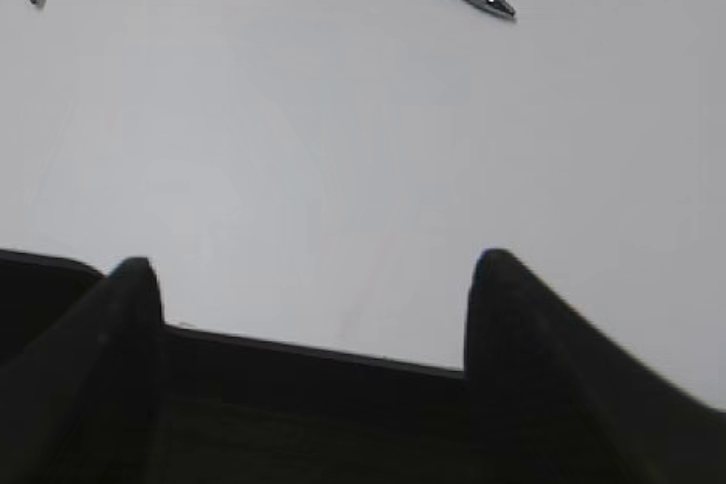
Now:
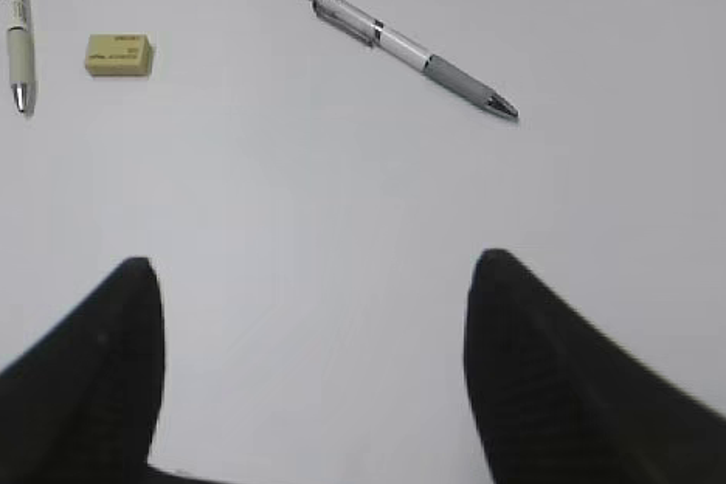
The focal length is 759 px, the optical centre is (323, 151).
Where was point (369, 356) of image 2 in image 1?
[365, 227]
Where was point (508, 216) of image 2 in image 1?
[501, 105]
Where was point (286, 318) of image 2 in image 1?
[286, 193]
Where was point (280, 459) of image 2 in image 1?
[277, 317]
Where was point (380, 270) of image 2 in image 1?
[378, 152]
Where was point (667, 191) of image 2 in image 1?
[655, 85]
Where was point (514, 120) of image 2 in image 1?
[511, 18]
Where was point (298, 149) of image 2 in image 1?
[301, 42]
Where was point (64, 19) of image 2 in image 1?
out of view
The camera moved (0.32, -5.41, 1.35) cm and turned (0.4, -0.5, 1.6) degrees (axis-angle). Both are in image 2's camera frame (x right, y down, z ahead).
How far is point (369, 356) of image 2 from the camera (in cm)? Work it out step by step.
Match in image 1: (365, 227)
Lens distortion: small
With the camera's turn undone = (365, 227) rotated by (-0.4, 0.5, -1.6) degrees = (374, 231)
Shift in y = 231 - 356 = -125 px
Pixels from centre = 231 - 151 = 80 px
Depth = (focal length * move down - pixels from centre * move ahead) / shift = (759 * (-5.41) - 80 * 1.35) / (-125) = (-4106.19 - 108) / (-125) = -4214.19 / (-125) = 33.7 cm
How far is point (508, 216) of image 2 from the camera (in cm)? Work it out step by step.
Match in image 1: (501, 105)
Lens distortion: small
With the camera's turn undone = (501, 105) rotated by (-0.4, 0.5, -1.6) degrees = (507, 105)
Shift in y = 105 - 216 = -111 px
Pixels from centre = 105 - 151 = -46 px
Depth = (focal length * move down - pixels from centre * move ahead) / shift = (759 * (-5.41) - (-46) * 1.35) / (-111) = (-4106.19 - (-62.1)) / (-111) = -4044.09 / (-111) = 36.4 cm
